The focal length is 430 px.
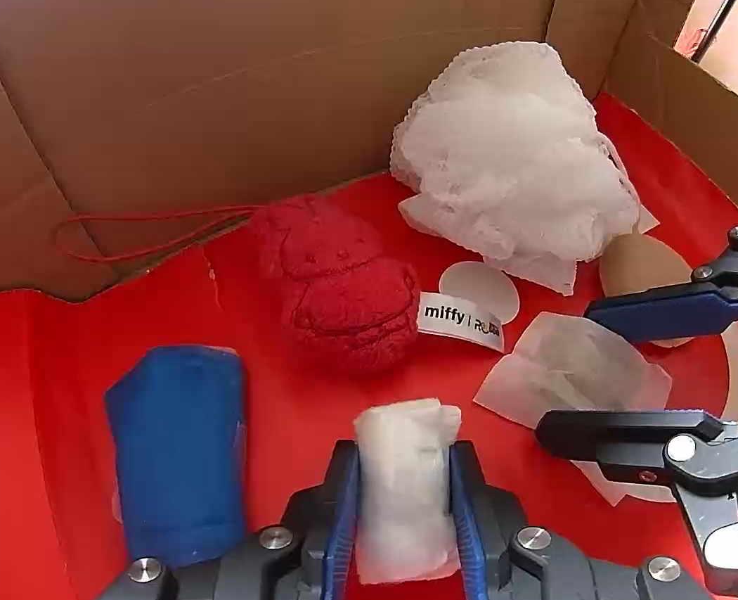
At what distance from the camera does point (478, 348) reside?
0.471 feet

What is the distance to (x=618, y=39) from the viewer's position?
0.181 metres

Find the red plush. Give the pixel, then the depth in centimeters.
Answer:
(346, 290), 12.9 centimeters

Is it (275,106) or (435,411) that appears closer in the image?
(435,411)

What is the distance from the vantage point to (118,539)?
104 millimetres

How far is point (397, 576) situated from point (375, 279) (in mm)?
85

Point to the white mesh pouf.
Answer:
(511,178)

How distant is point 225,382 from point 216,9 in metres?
0.116

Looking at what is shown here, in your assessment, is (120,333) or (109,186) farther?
(120,333)

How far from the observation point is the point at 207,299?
15.8cm

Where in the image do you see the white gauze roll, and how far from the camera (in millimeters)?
[405, 487], 101 millimeters

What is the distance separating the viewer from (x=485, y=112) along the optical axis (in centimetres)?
12.9

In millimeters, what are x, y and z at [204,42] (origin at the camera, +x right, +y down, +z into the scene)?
(-51, -79, 109)

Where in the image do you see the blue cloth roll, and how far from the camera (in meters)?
[180,452], 0.114 meters

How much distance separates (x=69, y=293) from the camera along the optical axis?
0.495 feet

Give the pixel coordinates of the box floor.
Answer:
[54, 389]

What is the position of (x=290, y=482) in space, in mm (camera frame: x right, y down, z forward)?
(-24, 54, 121)

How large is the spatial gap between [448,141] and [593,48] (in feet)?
0.434

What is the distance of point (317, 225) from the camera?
0.140 meters

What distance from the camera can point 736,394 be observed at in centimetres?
13.4

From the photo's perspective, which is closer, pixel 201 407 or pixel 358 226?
pixel 201 407

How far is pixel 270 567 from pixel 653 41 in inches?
10.84
